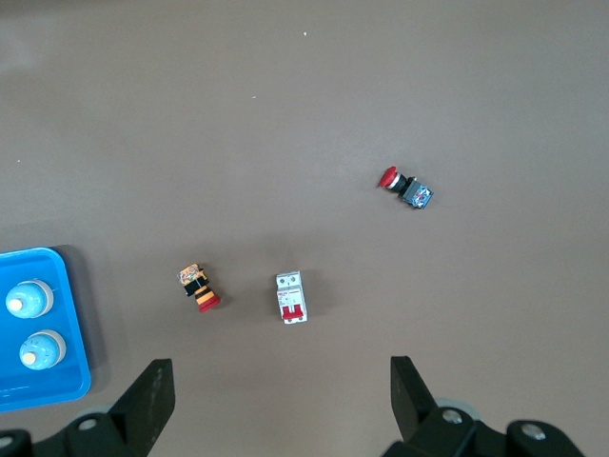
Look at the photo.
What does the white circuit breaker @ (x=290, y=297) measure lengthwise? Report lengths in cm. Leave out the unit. 7.7
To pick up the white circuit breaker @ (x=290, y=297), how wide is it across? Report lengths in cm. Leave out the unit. 3.9
